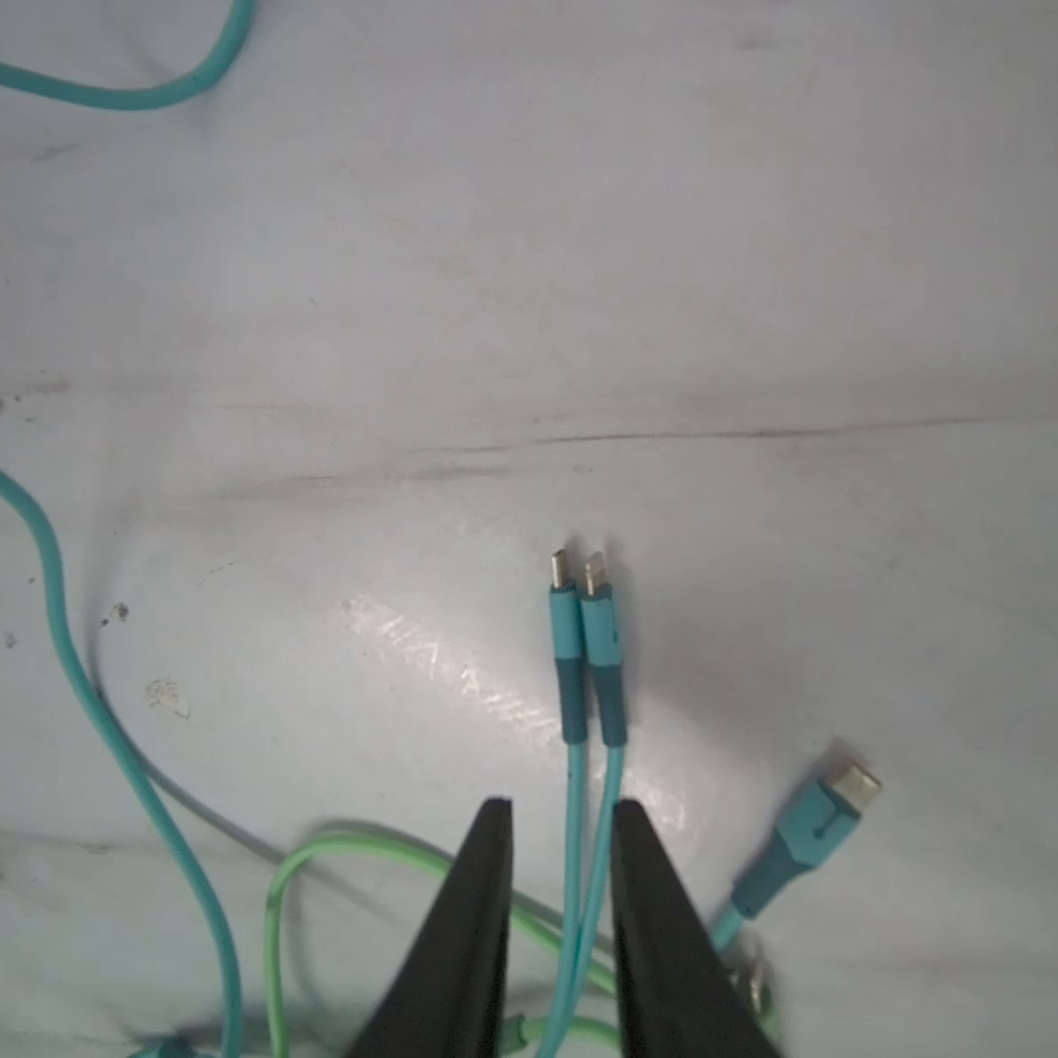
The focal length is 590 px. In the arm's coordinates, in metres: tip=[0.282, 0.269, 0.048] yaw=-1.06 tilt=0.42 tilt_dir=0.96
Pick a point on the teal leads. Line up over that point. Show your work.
Teal leads: at (601, 630)
Going straight down, the gripper lands at: (594, 742)
Gap right in the image ≈ 0.002 m
Gap up in the image ≈ 0.024 m
Image right, in the arm's axes = (cos(yaw), sin(yaw)) = (cos(-1.06), sin(-1.06)) = (0.489, -0.872)
Image up, in the arm's axes = (-sin(yaw), cos(yaw)) = (0.872, 0.489)
Move = gap right · image right + gap up · image up = 0.002 · (0.489, -0.872) + 0.024 · (0.872, 0.489) = (0.022, 0.010) m
Target = tip + move = (0.282, 0.269) + (0.022, 0.010) = (0.304, 0.279) m
Length of the move = √(0.022² + 0.010²) = 0.024 m
Already lined up (within 0.02 m)? 0.024 ≥ 0.02, so no
